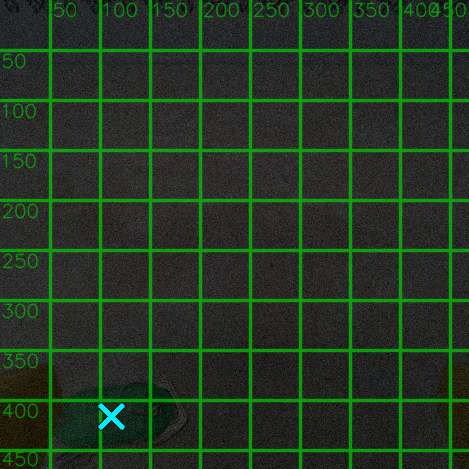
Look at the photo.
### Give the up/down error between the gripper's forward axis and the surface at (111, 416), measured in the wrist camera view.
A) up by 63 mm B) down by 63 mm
B

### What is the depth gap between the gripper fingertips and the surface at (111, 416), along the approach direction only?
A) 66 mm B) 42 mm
B

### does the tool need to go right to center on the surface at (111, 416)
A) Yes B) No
B

